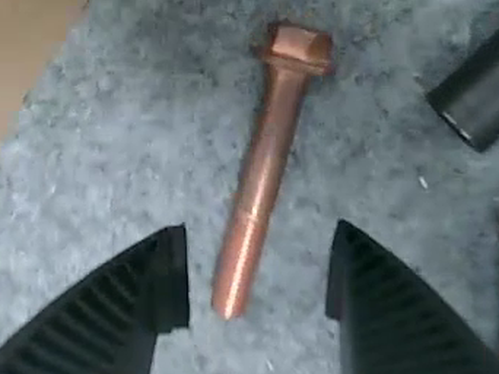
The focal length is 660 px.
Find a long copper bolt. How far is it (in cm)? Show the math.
Pixel: (266, 168)
Endpoints: (227, 319), (304, 28)
Apparent size = sqrt((304 - 227)^2 + (319 - 28)^2) = 301 px
Real size: about 7.5 cm
Distance = focal length * real size / apparent size = 660 * 7.5 / 301 = 16.4 cm
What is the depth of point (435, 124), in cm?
16.0
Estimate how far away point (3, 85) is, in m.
0.153
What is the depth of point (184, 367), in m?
0.177
